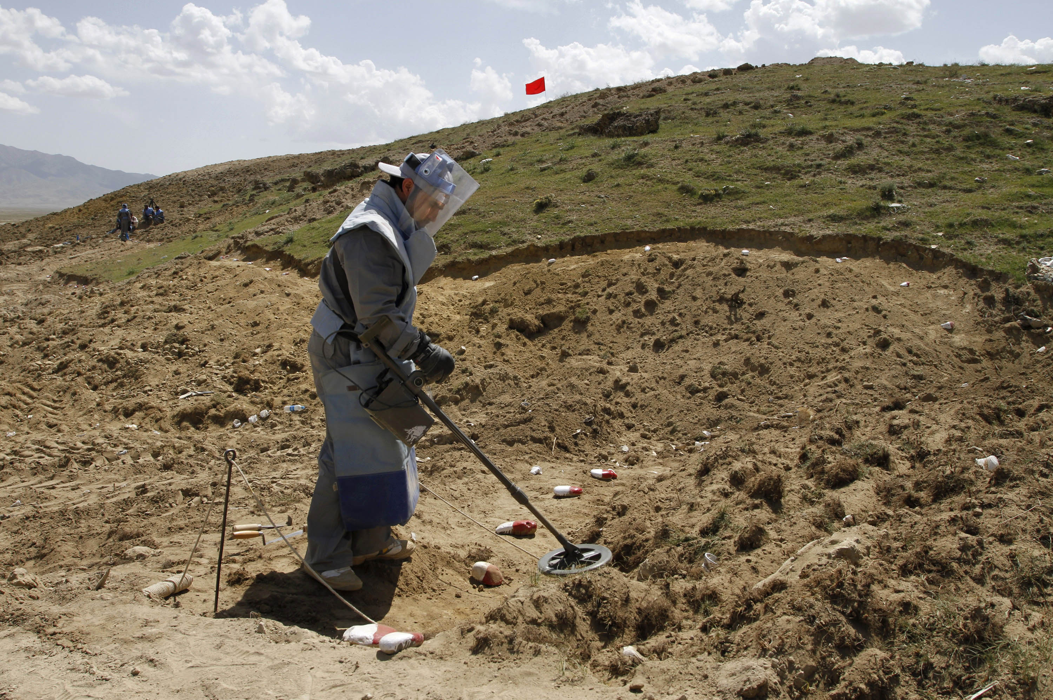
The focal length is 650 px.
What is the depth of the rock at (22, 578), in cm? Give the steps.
Endpoints: (7, 578), (41, 583)
Physical span ~ 17.8 cm
Span in the image = sqrt((41 - 7)**2 + (583 - 578)**2) = 34 px
Depth = focal length * physical span / span in the image = 650 * 17.8 / 34 = 340.3 cm
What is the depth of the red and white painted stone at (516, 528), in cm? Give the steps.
Endpoints: (496, 527), (537, 527)
Physical span ~ 30.8 cm
Span in the image = 537 - 496 = 41 px
Depth = focal length * physical span / span in the image = 650 * 30.8 / 41 = 488.3 cm
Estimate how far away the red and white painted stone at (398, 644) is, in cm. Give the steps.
Endpoints: (379, 647), (421, 633)
Physical span ~ 20.6 cm
Span in the image = sqrt((421 - 379)**2 + (647 - 633)**2) = 44 px
Depth = focal length * physical span / span in the image = 650 * 20.6 / 44 = 304.3 cm
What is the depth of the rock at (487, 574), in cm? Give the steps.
Endpoints: (471, 569), (503, 579)
Physical span ~ 21.4 cm
Span in the image = sqrt((503 - 471)**2 + (579 - 569)**2) = 34 px
Depth = focal length * physical span / span in the image = 650 * 21.4 / 34 = 409.1 cm
